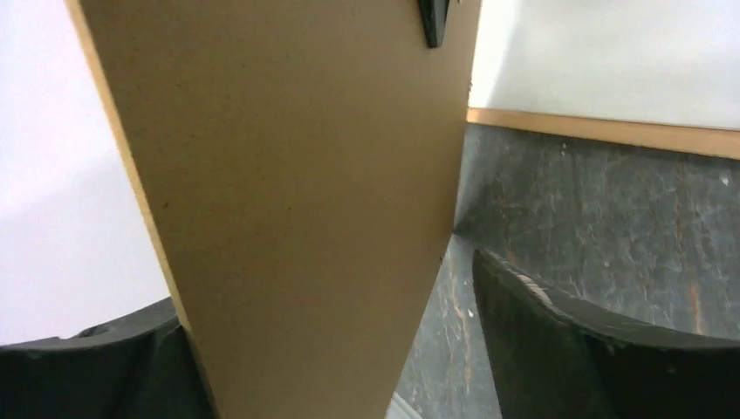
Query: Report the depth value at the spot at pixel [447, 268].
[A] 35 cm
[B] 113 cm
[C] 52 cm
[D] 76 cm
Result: C
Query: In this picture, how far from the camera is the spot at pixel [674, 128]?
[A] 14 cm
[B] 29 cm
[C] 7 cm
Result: B
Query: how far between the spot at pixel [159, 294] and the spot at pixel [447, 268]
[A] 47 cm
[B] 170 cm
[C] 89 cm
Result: A
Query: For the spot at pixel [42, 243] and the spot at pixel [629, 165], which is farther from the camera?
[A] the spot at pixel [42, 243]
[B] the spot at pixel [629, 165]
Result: A
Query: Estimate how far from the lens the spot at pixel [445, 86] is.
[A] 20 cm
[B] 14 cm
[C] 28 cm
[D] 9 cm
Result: C
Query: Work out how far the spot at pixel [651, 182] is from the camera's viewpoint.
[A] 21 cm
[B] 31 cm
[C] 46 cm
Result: B
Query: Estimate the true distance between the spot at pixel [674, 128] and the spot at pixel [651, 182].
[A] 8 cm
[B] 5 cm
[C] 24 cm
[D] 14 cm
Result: B
